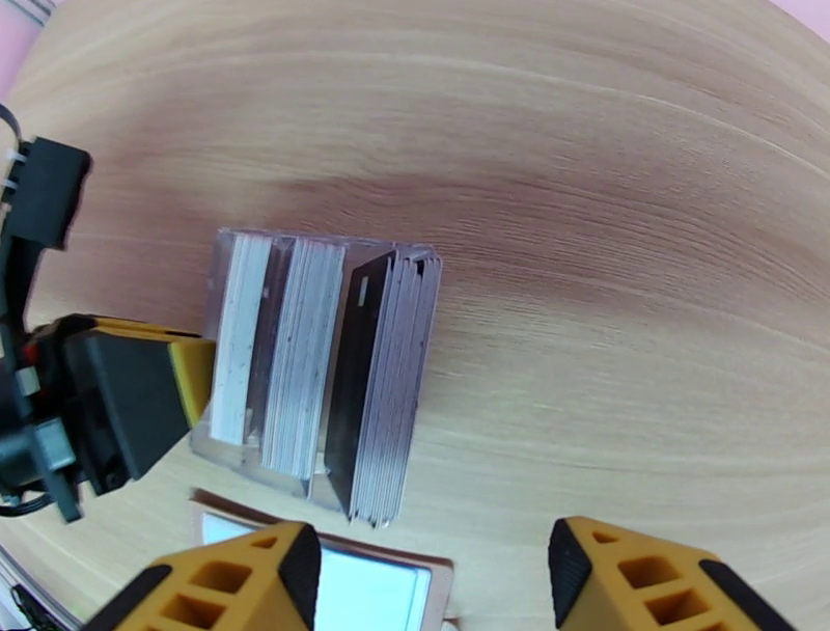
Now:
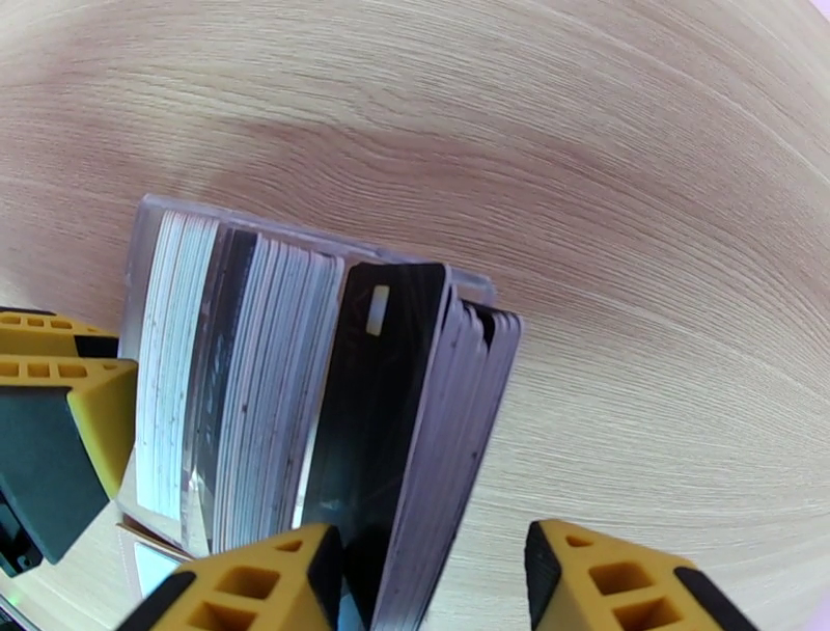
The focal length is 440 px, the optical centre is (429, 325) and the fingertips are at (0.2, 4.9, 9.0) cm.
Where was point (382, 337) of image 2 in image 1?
[364, 306]
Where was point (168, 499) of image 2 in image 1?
[234, 427]
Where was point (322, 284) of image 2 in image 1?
[333, 260]
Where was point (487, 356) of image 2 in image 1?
[421, 280]
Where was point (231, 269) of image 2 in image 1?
[281, 262]
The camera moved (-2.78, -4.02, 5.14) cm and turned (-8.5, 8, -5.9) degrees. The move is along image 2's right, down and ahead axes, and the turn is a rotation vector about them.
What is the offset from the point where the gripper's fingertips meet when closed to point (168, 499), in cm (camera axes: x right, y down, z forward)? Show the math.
In image 1: (234, 427)
Lens distortion: too large to triangulate
Depth by eye ≈ 9.9 cm
Right of the camera ≈ -7.4 cm
Down from the camera ≈ 4.9 cm
From the fingertips = (right, down, depth) - fingertips = (-7.4, 4.9, 9.9) - (0.2, 4.9, 9.0) = (-7.6, 0.0, 0.9) cm
Between the fingers? no
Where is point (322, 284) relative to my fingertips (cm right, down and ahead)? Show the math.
In image 1: (333, 260)
Lens distortion: small
Without the rotation = (333, 260) rotated by (8.5, -8, 5.9) degrees = (273, 173)
Shift in y = 173 - 284 = -111 px
Pixels from centre = 173 - 325 = -152 px
Depth = (focal length × move down - pixels from centre × move ahead) / shift = (440 × (-4.02) - (-152) × 5.14) / (-111) = (-1768.8 - (-781.28)) / (-111) = -987.52 / (-111) = 8.9 cm
Right of the camera = (x - centre x) × depth / focal length = (322 - 429) × 8.9 / 440 = -2.2 cm
Down from the camera = (y - centre y) × depth / focal length = (284 - 325) × 8.9 / 440 = -0.8 cm
From the fingertips = (right, down, depth) - fingertips = (-2.2, -0.8, 8.9) - (0.2, 4.9, 9.0) = (-2.4, -5.7, -0.1) cm
Between the fingers? no
